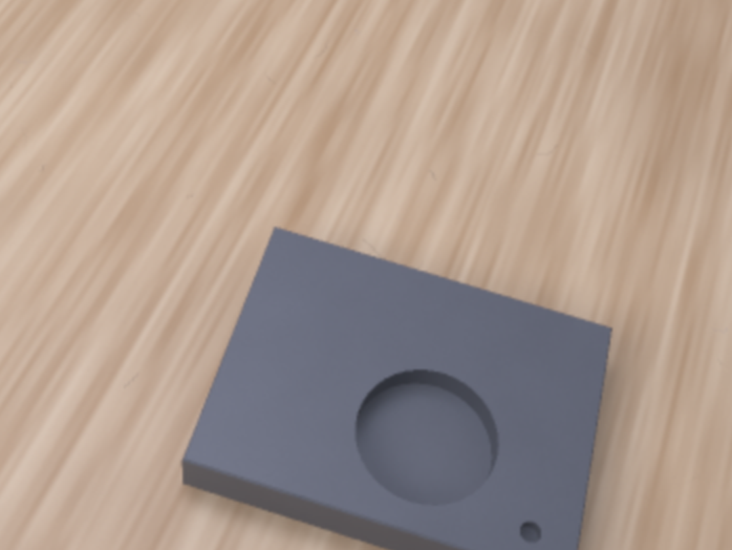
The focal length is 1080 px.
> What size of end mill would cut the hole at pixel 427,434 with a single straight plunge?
3 cm.
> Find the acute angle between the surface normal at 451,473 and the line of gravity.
0 deg.
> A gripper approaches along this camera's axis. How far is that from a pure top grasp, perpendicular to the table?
33 deg.
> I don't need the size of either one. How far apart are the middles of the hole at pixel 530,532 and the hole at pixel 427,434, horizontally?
3 cm.
